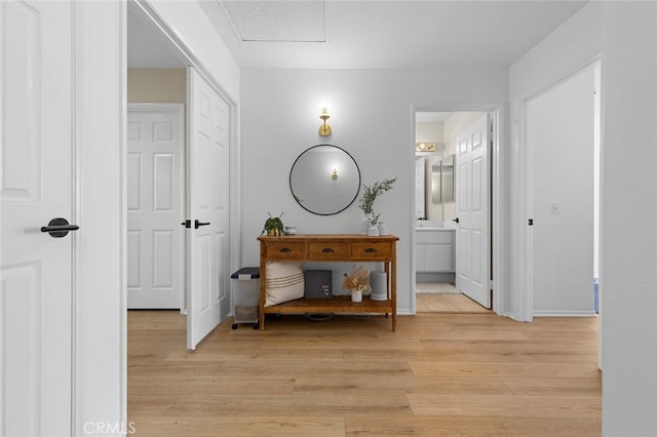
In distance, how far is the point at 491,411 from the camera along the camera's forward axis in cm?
176

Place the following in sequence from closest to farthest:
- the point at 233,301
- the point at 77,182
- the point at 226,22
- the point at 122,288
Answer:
the point at 77,182, the point at 122,288, the point at 226,22, the point at 233,301

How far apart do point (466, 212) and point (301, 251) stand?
2259mm

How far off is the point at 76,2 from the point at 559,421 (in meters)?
2.71

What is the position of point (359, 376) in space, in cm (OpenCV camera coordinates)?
(19, 96, 213)

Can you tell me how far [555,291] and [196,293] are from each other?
3.31 m

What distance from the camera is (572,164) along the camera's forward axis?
11.2 ft

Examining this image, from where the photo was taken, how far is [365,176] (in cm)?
354

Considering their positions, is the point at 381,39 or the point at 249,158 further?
the point at 249,158

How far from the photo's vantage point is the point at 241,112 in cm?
352

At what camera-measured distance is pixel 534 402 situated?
186cm

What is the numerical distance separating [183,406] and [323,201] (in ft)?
7.18

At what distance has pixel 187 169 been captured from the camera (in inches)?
142

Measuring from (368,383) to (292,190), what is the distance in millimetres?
2027

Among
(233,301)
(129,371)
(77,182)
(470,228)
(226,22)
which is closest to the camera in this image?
(77,182)

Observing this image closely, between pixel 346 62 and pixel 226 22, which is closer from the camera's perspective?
pixel 226 22

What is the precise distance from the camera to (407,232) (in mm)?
3516

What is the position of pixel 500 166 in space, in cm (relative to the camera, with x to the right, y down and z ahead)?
(169, -51, 346)

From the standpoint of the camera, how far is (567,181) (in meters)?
3.43

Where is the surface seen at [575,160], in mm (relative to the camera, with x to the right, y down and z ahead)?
(2403, -565, 3428)

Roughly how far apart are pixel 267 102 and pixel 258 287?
72.0 inches

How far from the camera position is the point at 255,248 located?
11.6ft
